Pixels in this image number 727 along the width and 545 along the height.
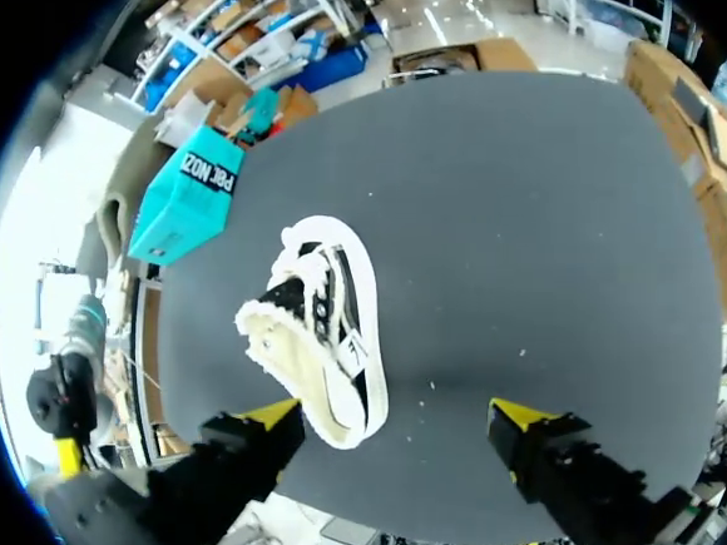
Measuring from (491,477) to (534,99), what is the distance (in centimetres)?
50.3

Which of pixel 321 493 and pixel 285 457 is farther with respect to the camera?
pixel 321 493

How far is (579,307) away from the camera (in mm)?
193

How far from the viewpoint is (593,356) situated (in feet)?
0.568

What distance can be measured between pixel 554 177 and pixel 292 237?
31.0 cm

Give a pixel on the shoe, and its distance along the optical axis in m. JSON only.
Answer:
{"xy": [320, 340], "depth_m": 0.207}

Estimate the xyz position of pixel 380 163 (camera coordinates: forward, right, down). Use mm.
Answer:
(347, 20, -154)

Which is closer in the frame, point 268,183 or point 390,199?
point 390,199

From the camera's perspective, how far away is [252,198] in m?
0.472

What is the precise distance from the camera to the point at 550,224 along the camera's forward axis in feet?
0.743

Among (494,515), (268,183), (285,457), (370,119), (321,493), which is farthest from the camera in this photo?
(268,183)

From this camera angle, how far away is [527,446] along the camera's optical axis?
0.056 metres

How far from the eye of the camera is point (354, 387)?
22.0 cm

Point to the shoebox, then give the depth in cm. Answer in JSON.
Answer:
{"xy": [191, 196], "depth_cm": 41.5}

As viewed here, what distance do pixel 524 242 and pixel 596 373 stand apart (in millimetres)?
158

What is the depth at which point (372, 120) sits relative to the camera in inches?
15.08

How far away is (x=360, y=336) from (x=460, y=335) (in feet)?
0.327

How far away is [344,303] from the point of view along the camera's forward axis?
0.254 m

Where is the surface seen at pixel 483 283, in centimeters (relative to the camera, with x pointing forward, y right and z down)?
(24.6, 12.0, 1.0)
